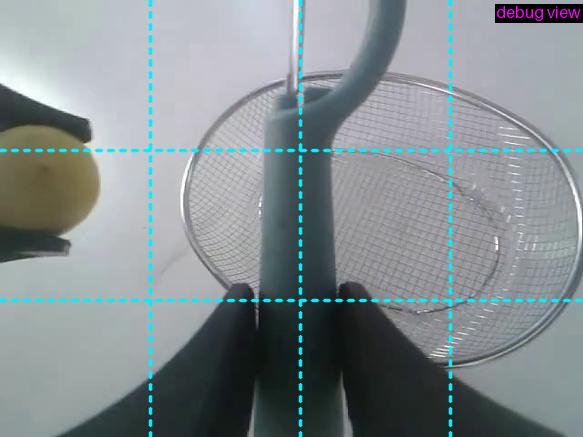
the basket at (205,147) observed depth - 16.0 inches
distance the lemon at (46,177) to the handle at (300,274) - 5.9 inches
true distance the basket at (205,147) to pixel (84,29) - 15.8 inches
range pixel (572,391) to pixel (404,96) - 9.5 inches
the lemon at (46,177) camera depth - 8.0 inches
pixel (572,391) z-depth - 11.4 inches
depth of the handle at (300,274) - 4.3 inches
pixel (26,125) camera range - 8.3 inches
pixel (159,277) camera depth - 17.2 inches
